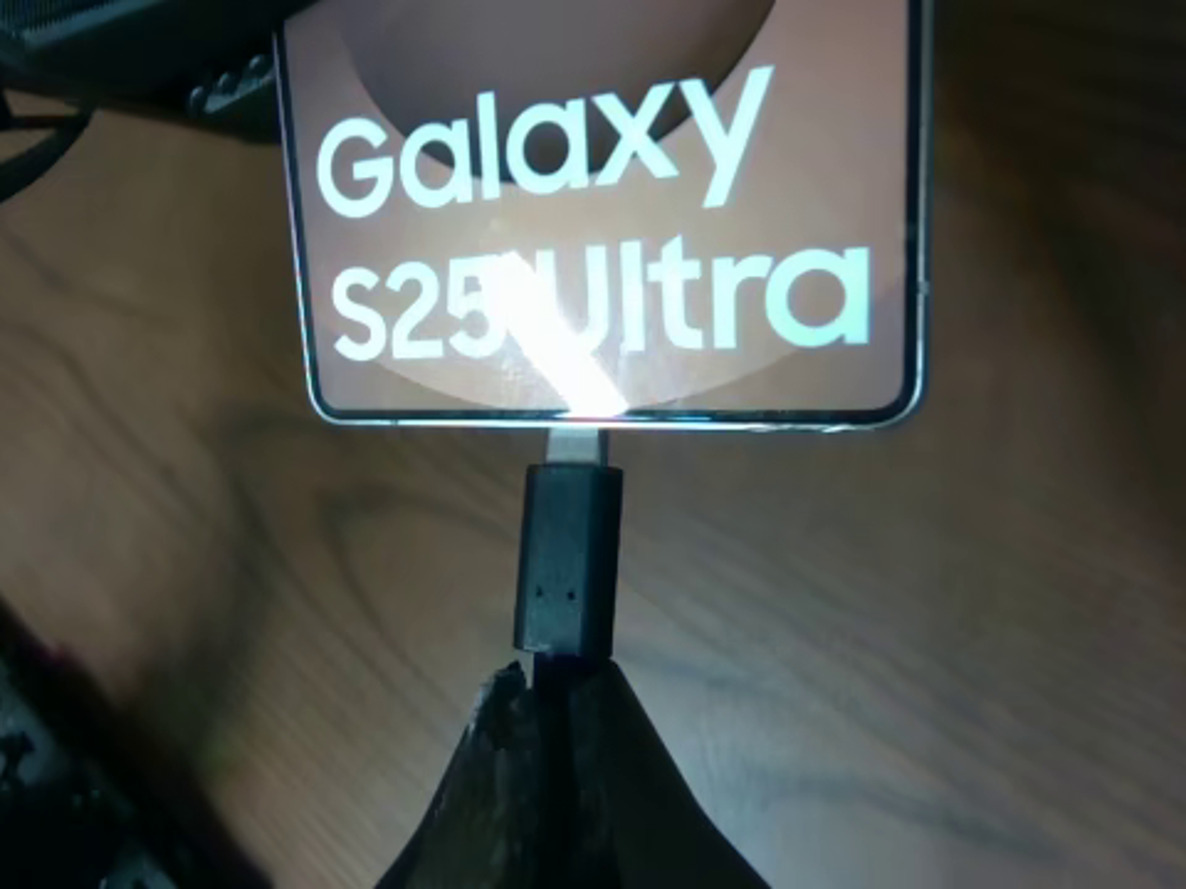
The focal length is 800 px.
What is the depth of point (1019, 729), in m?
0.237
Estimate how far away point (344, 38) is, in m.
0.097
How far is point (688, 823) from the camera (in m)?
0.061
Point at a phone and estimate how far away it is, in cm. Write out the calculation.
Location: (606, 176)
Endpoints: (292, 214), (925, 214)
Apparent span = 925 - 292 = 633 px
Real span ≈ 7.5 cm
Depth = focal length × real span / apparent span = 800 × 7.5 / 633 = 9.5 cm
